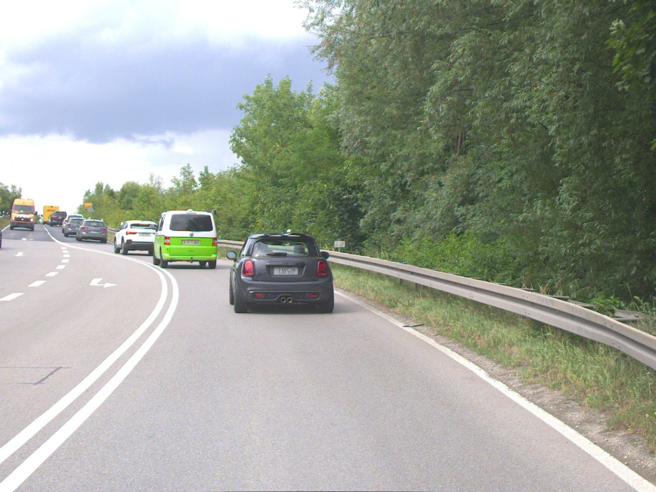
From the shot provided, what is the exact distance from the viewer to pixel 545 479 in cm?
855

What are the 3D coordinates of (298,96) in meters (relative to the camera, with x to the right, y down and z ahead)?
(-1.26, -6.31, 59.85)

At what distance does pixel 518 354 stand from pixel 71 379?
5142 mm

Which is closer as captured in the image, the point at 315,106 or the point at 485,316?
the point at 485,316

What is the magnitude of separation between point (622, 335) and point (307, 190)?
46.5 metres

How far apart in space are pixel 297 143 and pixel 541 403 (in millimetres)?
48938

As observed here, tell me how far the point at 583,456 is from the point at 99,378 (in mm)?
6143

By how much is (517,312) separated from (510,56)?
5969 millimetres

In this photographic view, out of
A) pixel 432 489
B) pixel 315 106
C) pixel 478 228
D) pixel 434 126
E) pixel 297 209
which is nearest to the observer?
pixel 432 489

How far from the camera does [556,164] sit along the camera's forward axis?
22.7 m

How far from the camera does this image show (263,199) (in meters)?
66.7

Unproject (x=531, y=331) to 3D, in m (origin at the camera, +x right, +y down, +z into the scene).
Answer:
(2.49, 1.03, 17.21)

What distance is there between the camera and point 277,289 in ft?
77.2

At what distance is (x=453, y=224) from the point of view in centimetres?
3906

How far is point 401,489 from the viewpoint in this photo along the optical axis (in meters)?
8.18

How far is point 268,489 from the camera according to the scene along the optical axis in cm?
814

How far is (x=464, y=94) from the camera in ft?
72.8

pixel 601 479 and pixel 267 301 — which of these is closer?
pixel 601 479

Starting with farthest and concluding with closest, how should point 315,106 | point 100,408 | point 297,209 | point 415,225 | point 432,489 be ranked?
point 315,106 > point 297,209 > point 415,225 > point 100,408 > point 432,489

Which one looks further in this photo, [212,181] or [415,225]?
[212,181]

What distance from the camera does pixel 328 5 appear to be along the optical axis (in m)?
27.3

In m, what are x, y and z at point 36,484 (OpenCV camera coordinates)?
(-1.70, 1.39, 8.20)

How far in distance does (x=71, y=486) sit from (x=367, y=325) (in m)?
14.0
